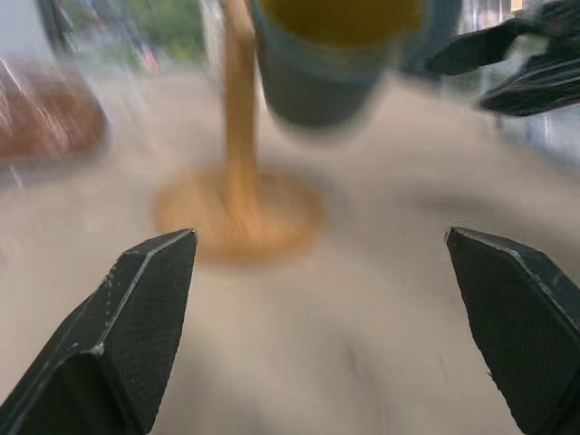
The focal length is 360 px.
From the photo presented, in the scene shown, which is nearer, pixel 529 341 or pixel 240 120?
pixel 529 341

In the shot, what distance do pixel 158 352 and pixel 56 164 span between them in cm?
29.4

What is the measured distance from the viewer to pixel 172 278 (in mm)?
81

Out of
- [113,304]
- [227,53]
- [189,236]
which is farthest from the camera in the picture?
[227,53]

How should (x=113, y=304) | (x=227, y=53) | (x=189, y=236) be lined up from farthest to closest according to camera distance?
(x=227, y=53), (x=189, y=236), (x=113, y=304)

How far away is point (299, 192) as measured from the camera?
0.970 ft

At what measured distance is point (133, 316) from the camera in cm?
6.4

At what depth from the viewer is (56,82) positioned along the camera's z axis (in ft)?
0.935

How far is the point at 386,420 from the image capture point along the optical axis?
0.144 m

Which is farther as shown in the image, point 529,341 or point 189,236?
point 189,236

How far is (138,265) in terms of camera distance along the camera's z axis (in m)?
0.069

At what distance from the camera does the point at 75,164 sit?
1.016ft

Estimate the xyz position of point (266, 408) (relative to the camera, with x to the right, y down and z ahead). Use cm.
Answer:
(-0.9, 7.6, 14.3)

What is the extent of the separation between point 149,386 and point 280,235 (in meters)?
0.178

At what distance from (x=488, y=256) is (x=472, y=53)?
0.247 m

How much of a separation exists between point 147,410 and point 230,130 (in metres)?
0.194

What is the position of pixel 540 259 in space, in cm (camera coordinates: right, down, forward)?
(4.9, 0.8, 7.0)

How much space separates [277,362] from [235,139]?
144mm

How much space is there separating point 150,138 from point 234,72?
21.9 centimetres

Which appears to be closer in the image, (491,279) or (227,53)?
(491,279)

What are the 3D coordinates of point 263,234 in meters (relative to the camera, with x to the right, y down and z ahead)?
(-0.018, 0.010, 0.242)

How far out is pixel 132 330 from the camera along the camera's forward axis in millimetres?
63

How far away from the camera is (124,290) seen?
0.064 meters
